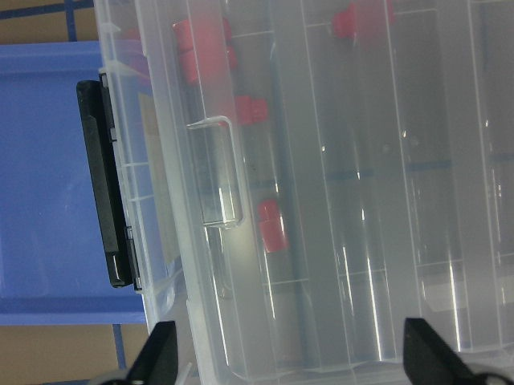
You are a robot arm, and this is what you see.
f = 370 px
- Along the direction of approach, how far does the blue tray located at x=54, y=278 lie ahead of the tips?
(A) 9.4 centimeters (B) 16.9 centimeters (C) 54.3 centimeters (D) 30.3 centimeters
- (D)
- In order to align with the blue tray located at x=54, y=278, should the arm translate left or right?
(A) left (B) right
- (A)
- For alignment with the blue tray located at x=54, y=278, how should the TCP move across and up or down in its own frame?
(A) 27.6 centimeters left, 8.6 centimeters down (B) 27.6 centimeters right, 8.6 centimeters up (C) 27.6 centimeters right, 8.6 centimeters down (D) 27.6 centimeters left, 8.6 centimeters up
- (A)
